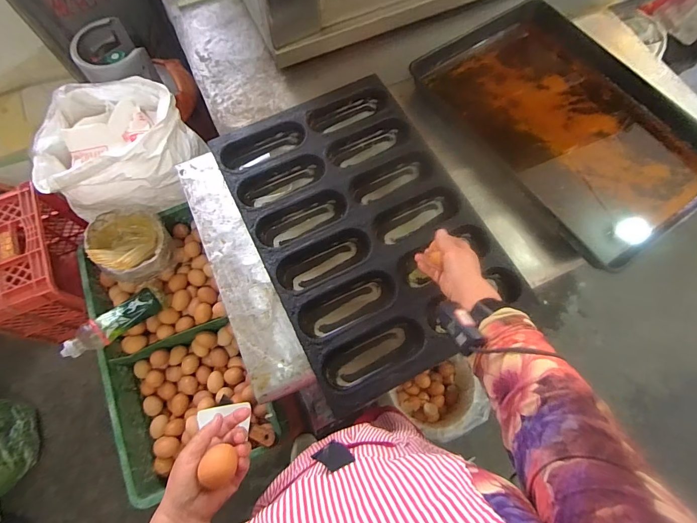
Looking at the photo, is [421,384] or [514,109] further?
[421,384]

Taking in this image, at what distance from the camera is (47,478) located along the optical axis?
3.882 feet

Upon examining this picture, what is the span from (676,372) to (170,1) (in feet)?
7.125

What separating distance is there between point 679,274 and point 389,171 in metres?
1.510

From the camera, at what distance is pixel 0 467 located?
42.75 inches

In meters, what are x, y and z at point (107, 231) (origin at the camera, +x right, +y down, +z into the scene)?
(-0.583, -0.072, 0.884)

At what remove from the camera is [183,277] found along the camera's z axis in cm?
95.5

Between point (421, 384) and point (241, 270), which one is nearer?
point (241, 270)

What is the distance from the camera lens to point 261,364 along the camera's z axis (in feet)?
2.105

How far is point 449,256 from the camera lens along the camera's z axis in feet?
1.841

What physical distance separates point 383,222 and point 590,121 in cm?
52.8

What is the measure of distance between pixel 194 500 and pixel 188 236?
2.453 ft

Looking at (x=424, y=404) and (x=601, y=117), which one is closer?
(x=601, y=117)

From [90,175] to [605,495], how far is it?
1016mm

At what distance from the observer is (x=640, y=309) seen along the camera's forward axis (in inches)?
61.54

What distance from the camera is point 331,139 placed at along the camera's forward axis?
0.758m

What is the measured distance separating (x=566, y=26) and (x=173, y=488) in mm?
1197

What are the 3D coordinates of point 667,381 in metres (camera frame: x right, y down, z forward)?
(1.265, 0.478, 1.464)

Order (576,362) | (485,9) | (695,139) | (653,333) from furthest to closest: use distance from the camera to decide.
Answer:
(653,333) > (576,362) > (485,9) > (695,139)

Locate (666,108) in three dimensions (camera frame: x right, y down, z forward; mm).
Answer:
(697, -336, 823)

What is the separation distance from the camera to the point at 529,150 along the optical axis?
802 mm

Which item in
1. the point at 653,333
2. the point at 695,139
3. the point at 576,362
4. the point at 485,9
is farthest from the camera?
the point at 653,333

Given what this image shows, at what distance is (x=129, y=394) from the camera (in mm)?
853
